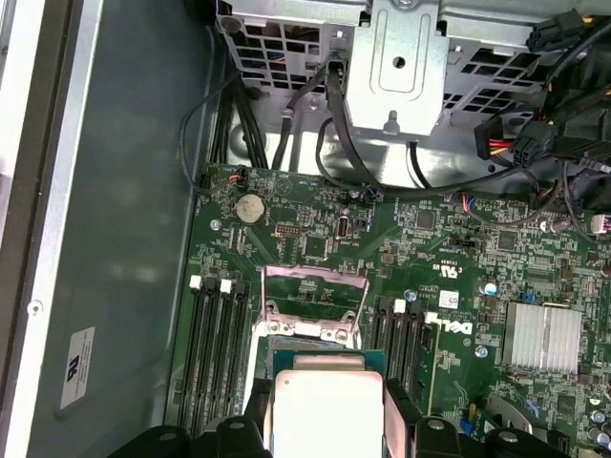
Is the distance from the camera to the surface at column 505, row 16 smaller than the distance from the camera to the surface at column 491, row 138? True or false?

True

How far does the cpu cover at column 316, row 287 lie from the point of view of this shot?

The cpu cover at column 316, row 287 sits 0.26 m from the camera.

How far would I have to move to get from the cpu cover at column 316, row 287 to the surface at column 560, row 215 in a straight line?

The distance separating the cpu cover at column 316, row 287 and the surface at column 560, row 215 is roughly 0.18 m.

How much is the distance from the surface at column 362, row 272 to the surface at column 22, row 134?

The actual distance between the surface at column 362, row 272 and the surface at column 22, row 134 is close to 0.20 m.

